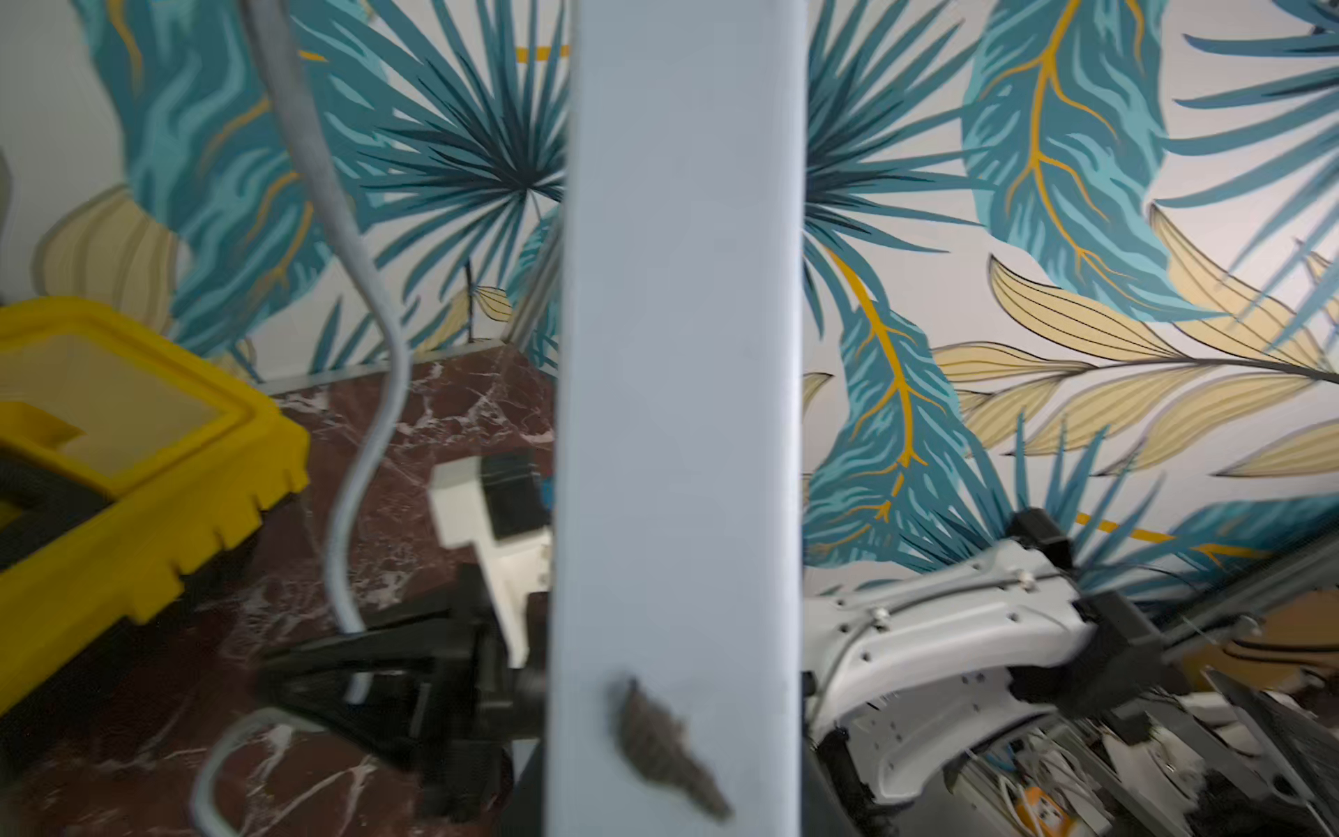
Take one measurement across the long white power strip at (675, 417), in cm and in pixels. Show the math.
Actual size ~ 2.6 cm
Endpoints: (557, 417), (800, 419)
Size in pixels = sqrt((800 - 557)**2 + (419 - 417)**2) = 243 px
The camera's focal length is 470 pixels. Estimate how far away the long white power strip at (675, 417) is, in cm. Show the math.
Depth = focal length * actual size / size in pixels = 470 * 2.6 / 243 = 5.0 cm
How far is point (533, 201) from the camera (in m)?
0.743
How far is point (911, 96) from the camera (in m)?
0.593
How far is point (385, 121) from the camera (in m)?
0.490
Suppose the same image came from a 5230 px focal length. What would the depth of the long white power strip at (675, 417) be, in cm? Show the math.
Depth = focal length * actual size / size in pixels = 5230 * 2.6 / 243 = 56.0 cm
